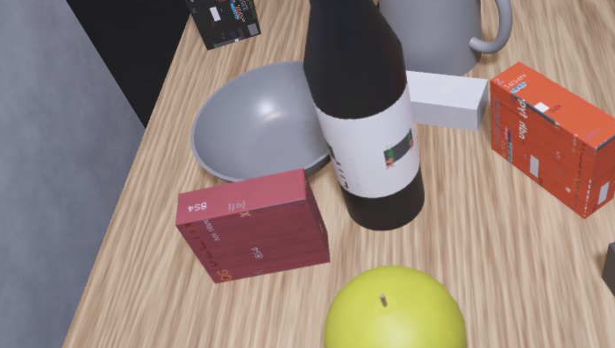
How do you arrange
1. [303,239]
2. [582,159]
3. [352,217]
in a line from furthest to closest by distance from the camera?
[352,217]
[303,239]
[582,159]

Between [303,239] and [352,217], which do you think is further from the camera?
[352,217]

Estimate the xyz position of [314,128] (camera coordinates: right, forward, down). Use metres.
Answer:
(0.006, 0.519, -0.039)

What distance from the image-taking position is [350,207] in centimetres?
43.7

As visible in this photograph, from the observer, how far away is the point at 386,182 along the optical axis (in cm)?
39.8

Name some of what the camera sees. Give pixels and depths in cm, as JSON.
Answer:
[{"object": "mug", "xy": [439, 9], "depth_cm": 46.9}, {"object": "box", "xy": [556, 138], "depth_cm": 38.1}, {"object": "bowl", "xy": [261, 125], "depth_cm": 53.6}]

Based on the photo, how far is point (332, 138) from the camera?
14.90 inches

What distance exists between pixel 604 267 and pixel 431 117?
0.588ft

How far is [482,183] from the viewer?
445 millimetres

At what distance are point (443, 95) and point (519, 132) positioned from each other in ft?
0.267

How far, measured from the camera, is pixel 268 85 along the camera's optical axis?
0.535 meters

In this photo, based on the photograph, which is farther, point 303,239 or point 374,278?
point 303,239

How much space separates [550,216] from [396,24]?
0.198 m

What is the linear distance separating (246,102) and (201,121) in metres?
0.048

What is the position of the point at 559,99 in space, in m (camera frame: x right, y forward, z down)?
(0.162, 0.384, -0.048)

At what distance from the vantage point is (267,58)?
1.995 ft

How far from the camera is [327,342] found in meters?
0.334

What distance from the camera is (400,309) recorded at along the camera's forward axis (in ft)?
1.032
